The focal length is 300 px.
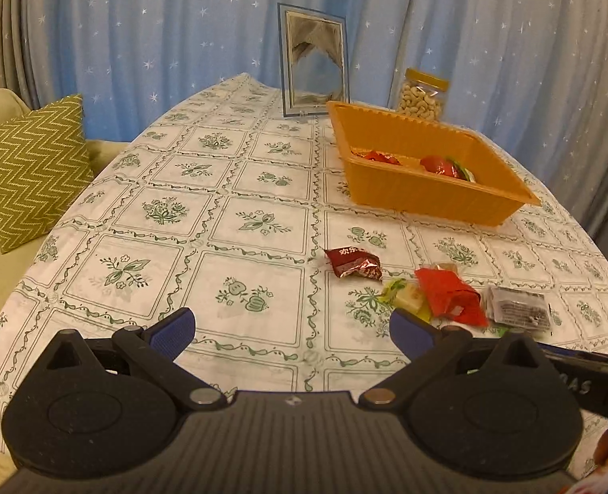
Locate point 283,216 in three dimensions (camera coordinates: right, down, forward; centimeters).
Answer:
(-2.0, -3.0, 29.1)

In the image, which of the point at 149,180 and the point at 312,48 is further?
the point at 312,48

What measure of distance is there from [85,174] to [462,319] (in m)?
0.921

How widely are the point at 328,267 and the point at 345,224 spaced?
2.65 inches

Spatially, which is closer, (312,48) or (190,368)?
(190,368)

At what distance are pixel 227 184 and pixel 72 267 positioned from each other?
18.9 cm

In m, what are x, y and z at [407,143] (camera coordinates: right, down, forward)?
(0.168, -0.166, 0.441)

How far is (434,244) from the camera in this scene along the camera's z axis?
294 mm

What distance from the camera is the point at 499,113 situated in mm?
809

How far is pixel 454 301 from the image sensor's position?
20.5 centimetres

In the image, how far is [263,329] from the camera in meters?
0.193

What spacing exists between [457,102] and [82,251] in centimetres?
98.4

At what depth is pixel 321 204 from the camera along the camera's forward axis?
1.046ft

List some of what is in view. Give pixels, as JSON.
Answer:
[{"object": "green cushion", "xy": [33, 169]}]

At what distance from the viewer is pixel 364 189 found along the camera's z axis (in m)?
0.308

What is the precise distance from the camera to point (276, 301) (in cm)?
21.2

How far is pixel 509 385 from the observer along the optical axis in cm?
5.5

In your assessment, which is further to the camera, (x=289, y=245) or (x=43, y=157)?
(x=43, y=157)
